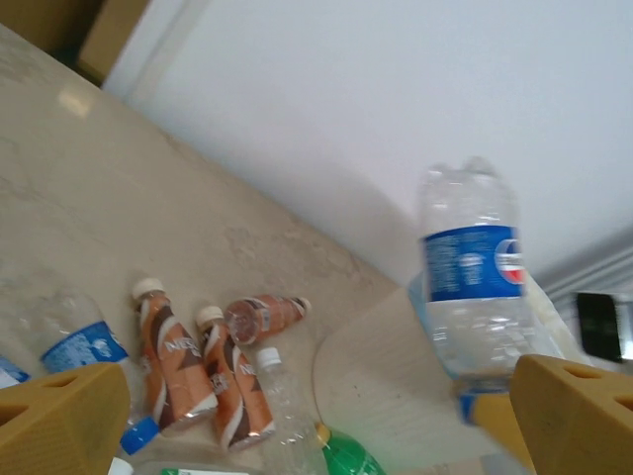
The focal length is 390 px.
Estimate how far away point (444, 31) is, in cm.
57.4
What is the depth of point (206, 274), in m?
0.539
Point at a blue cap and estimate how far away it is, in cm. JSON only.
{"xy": [143, 430], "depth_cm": 33.0}
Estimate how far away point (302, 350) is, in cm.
59.2
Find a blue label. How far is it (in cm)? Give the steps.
Location: (476, 262)
Edges: (427, 265), (521, 260)
Apparent size = sqrt((521 - 427)**2 + (265 - 260)**2) = 94 px
True size ~ 5.4 cm
Depth = focal length * true size / apparent size = 390 * 5.4 / 94 = 22.4 cm
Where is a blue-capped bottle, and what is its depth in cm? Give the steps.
Location: (482, 324)
Edges: (424, 281), (521, 255)
Apparent size = sqrt((521 - 424)**2 + (281 - 255)**2) = 100 px
True size ~ 5.8 cm
Depth = focal length * true size / apparent size = 390 * 5.8 / 100 = 22.6 cm
